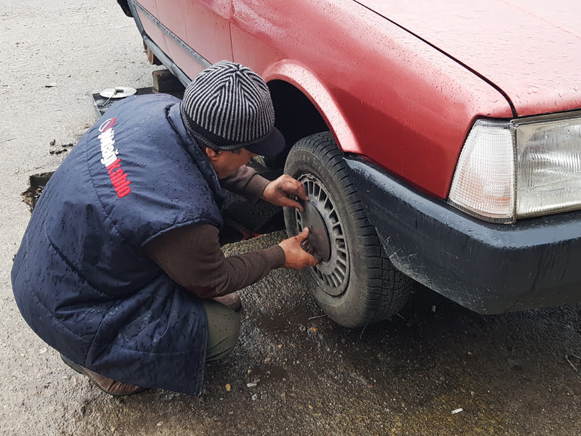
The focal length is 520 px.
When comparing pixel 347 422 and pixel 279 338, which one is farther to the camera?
pixel 279 338

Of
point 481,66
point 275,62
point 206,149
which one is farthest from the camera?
point 275,62

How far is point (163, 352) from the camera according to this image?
1.72 metres

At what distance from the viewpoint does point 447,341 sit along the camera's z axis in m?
2.04

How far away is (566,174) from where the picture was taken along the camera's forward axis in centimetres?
129

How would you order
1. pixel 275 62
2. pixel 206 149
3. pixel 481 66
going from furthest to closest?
pixel 275 62, pixel 206 149, pixel 481 66

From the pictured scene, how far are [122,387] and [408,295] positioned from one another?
1069 mm

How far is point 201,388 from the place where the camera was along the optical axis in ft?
5.78

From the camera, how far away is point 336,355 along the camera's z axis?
201 cm

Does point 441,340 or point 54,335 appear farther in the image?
point 441,340

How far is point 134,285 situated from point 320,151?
2.50 feet

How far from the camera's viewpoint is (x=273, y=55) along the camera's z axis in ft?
6.44

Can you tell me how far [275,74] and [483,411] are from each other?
1.41 m

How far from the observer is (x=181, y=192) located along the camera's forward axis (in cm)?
152

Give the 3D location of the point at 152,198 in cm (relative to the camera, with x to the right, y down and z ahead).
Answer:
(-39, -6, 150)

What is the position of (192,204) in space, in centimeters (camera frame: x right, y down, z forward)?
(-28, -4, 152)

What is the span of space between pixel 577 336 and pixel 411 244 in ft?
3.53

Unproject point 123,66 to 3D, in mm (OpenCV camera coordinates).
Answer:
(-1601, -1452, 5053)

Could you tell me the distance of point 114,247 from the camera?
61.7 inches

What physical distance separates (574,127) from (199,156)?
1.04 m

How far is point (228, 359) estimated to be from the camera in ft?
6.67

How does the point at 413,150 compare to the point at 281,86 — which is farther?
the point at 281,86

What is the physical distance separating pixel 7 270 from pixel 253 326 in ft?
4.02
